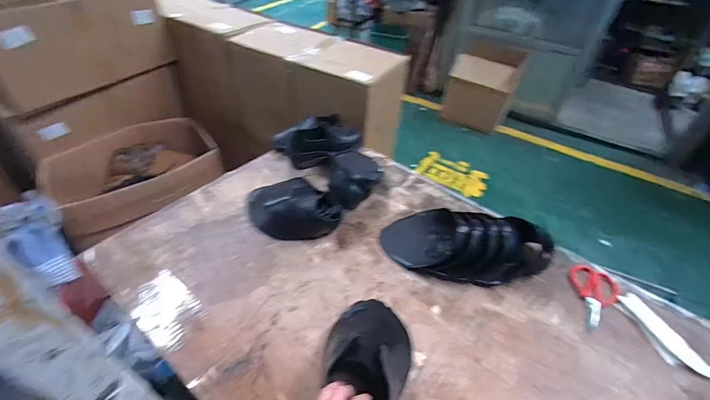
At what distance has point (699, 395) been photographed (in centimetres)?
66.4

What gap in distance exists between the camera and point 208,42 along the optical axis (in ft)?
4.76

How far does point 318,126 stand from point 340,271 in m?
0.51

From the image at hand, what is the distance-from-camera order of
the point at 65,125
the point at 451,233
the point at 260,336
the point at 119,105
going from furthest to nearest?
the point at 119,105
the point at 65,125
the point at 451,233
the point at 260,336

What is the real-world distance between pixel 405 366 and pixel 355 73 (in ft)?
3.11

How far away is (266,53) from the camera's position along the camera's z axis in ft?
4.36

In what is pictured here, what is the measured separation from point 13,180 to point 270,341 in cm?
154.1

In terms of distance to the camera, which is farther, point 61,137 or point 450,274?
point 61,137

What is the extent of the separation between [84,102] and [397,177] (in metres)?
1.28

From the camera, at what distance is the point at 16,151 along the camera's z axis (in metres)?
1.46

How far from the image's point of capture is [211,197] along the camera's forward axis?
963 millimetres

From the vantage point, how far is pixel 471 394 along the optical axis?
637mm

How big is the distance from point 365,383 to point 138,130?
1433 mm

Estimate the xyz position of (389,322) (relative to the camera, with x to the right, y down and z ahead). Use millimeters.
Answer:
(72, 252, 718)

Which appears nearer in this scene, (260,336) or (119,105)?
(260,336)

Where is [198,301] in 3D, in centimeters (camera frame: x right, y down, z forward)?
(-33.4, 21.7, 74.7)

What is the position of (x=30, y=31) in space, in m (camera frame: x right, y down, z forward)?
(-1.050, -0.544, 1.127)

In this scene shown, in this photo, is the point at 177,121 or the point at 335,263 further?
the point at 177,121

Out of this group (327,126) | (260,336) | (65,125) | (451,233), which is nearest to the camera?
(260,336)

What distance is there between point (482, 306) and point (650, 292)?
44.7cm

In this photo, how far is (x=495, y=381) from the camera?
65.3cm

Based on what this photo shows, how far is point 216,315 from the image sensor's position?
729mm

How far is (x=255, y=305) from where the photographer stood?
75.0cm
